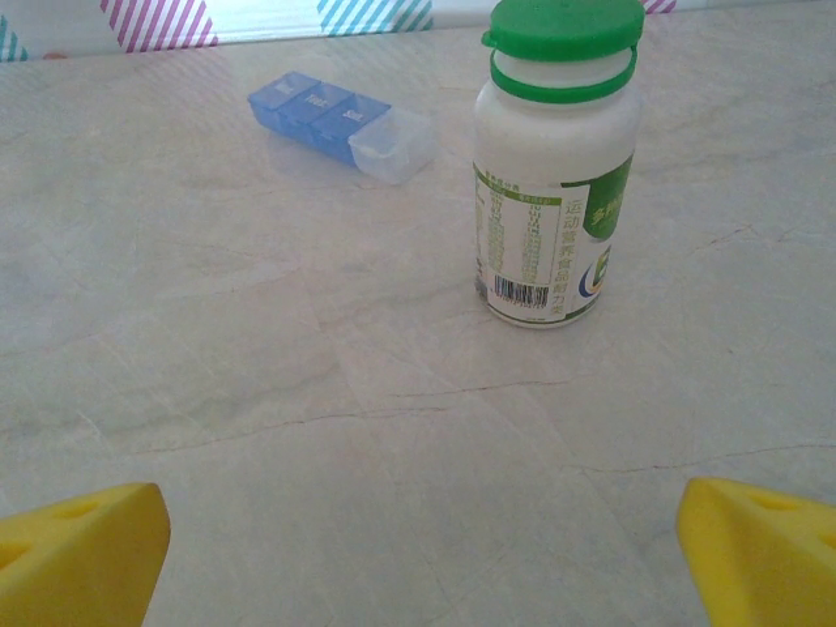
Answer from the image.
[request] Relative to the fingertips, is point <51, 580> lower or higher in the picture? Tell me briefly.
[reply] Point <51, 580> is lower in the picture.
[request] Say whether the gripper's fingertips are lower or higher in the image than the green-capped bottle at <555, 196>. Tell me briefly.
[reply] The gripper's fingertips are lower in the image.
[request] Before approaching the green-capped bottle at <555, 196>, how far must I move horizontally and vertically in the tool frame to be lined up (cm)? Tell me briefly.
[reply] Go 4.0 cm to the right and 3.7 cm up.
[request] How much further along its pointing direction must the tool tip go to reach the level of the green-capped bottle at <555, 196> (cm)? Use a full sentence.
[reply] Counting only the direction the gripper points, the green-capped bottle at <555, 196> is ahead of the jaw tips by 8.3 cm.
